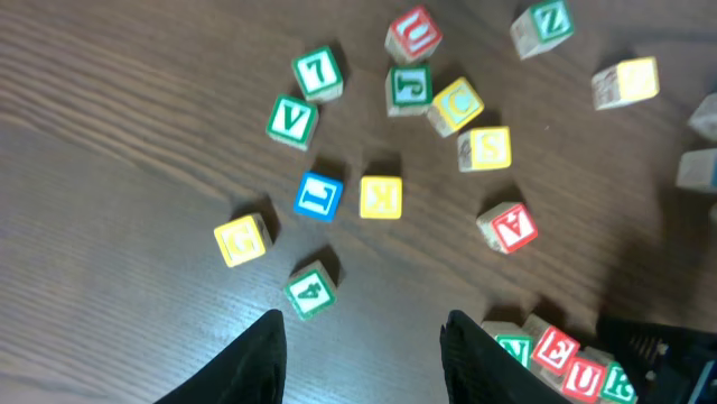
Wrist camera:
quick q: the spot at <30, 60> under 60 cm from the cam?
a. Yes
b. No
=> a.
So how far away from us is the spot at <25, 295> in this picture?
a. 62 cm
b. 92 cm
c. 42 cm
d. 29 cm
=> d.
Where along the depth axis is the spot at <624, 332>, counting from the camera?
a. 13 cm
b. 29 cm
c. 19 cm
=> b.
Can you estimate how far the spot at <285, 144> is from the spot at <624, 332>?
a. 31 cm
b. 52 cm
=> a.
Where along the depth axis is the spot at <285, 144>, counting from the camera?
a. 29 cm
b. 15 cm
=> a.
